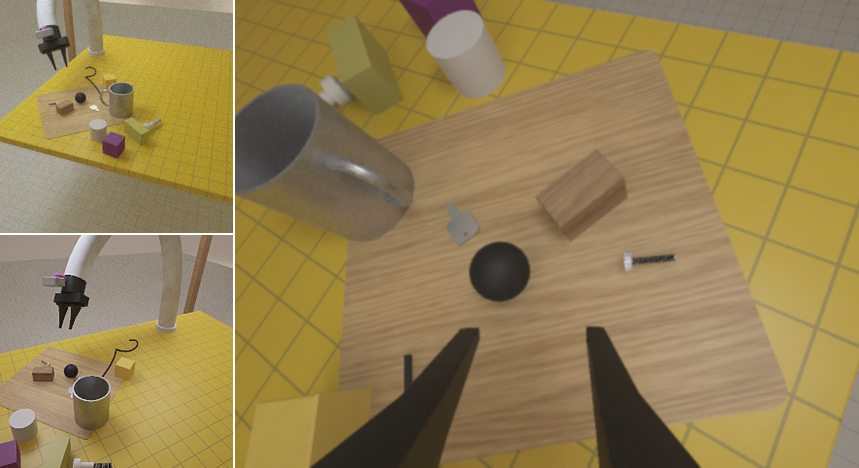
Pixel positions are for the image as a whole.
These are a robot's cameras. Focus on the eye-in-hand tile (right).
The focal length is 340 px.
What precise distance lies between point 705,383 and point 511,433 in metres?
0.130

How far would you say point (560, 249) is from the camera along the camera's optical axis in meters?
0.262

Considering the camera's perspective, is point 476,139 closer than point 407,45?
Yes

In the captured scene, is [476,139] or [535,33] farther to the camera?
[535,33]

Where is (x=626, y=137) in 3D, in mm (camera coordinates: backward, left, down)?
(-278, -67, -80)

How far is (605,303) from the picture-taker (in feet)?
0.781

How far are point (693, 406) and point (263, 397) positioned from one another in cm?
33.5

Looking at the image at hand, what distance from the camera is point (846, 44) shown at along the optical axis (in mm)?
965

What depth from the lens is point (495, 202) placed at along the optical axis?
11.55 inches

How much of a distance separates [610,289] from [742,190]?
12.0 cm

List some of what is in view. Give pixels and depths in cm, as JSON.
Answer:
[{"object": "block", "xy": [583, 196], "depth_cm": 23.3}, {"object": "key", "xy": [461, 225], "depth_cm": 29.1}, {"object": "ball", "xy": [499, 270], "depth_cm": 22.5}, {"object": "bolt", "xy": [644, 260], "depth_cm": 23.2}, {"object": "mug", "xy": [313, 170], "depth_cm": 23.8}, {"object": "cylinder", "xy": [467, 54], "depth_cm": 29.8}]

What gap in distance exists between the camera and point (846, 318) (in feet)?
0.642

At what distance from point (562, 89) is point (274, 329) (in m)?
0.334

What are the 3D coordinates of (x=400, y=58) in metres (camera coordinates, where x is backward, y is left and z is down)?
(-0.398, 0.164, -0.200)

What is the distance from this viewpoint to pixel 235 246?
14.48 inches

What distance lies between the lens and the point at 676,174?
0.837ft

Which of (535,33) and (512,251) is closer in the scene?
(512,251)

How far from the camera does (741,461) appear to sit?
18.9 centimetres
